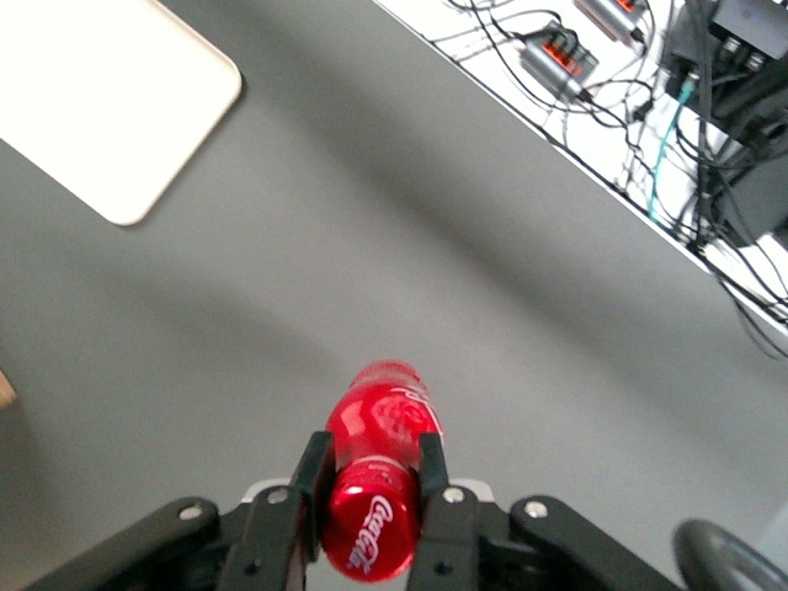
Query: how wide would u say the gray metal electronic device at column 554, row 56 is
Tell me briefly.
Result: 0.097 m, roughly.
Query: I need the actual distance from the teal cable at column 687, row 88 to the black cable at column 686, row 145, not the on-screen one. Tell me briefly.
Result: It's about 0.079 m.
